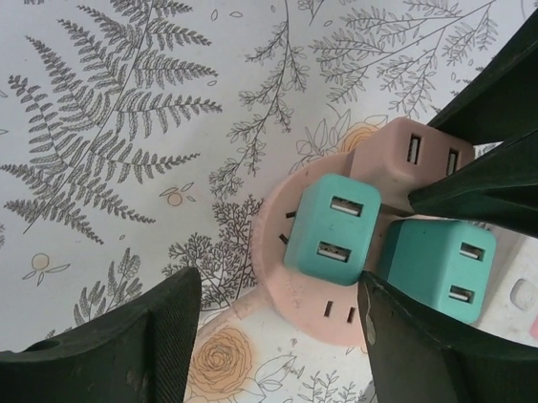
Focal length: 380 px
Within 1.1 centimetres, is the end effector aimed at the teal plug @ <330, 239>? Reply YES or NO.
NO.
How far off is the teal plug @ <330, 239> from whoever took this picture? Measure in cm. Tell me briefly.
It's about 13.9 centimetres away.
